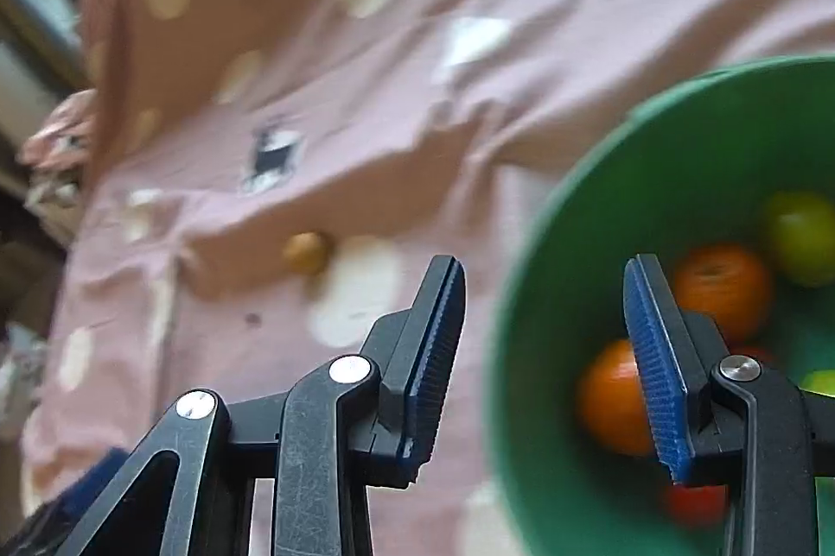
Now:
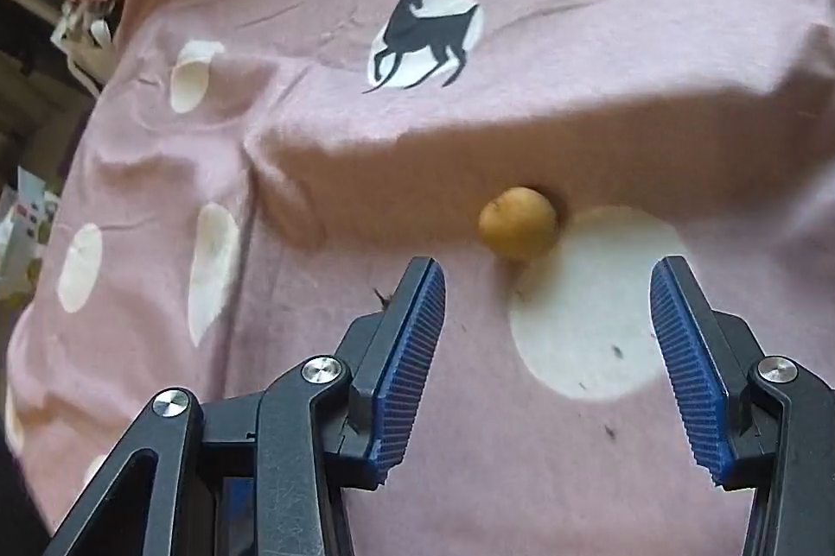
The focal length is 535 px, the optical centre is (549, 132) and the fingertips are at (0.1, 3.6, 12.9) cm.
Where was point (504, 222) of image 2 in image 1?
[293, 252]
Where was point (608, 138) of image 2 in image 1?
[343, 196]
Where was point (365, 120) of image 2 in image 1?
[230, 213]
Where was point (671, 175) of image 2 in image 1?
[380, 209]
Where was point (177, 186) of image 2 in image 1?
[135, 284]
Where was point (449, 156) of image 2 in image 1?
[271, 224]
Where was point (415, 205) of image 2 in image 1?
[259, 259]
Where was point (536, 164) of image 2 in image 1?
[312, 219]
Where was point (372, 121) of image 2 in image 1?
[234, 212]
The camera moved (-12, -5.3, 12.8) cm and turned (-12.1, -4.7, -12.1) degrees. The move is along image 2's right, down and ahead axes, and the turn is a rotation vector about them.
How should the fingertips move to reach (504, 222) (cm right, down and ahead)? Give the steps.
Same point in image 1: (293, 252)
Lens distortion: too large to triangulate
Depth ≈ 18.5 cm
Right of the camera = (x - centre x) · depth / focal length = (504 - 549) · 18.5 / 535 = -1.6 cm
Down from the camera = (y - centre y) · depth / focal length = (222 - 132) · 18.5 / 535 = 3.1 cm
Offset = (right, down, depth) - fingertips = (-1.6, 3.1, 18.5) - (0.1, 3.6, 12.9) = (-1.7, -0.5, 5.6) cm
If I closed now, would that point be between the fingertips? no
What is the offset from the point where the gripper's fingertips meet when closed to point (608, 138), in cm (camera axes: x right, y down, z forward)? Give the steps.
Same point in image 1: (343, 196)
Lens distortion: too large to triangulate
Depth ≈ 18.8 cm
Right of the camera = (x - centre x) · depth / focal length = (608 - 549) · 18.8 / 535 = 2.1 cm
Down from the camera = (y - centre y) · depth / focal length = (138 - 132) · 18.8 / 535 = 0.2 cm
Offset = (right, down, depth) - fingertips = (2.1, 0.2, 18.8) - (0.1, 3.6, 12.9) = (2.0, -3.4, 5.9) cm
If I closed now, would that point be between the fingertips? no
